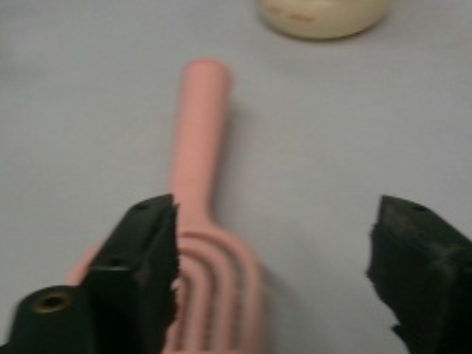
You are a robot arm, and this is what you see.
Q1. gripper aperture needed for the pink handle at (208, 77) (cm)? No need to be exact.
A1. 2 centimetres.

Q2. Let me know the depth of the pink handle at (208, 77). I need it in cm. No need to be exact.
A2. 23 centimetres.

